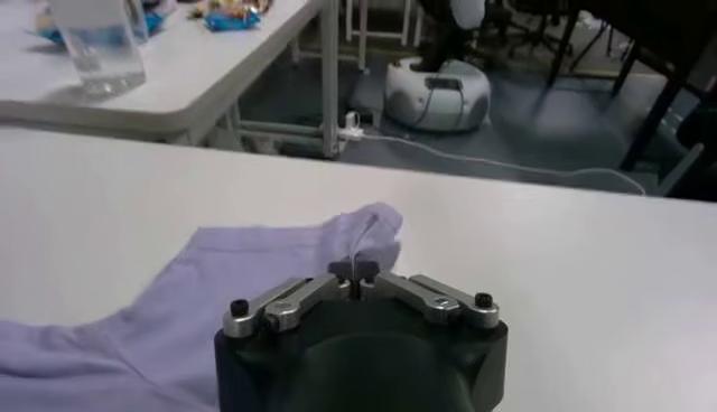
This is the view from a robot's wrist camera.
Depth-wise, the point at (425, 34) or the point at (131, 211): which comes first? Answer: The point at (131, 211)
What's the as-the-crow-flies distance from the point at (149, 316) to the point at (30, 381)? Round it. Answer: 6 cm
Is the point at (445, 200) or the point at (149, 316) the nearer one? Answer: The point at (149, 316)
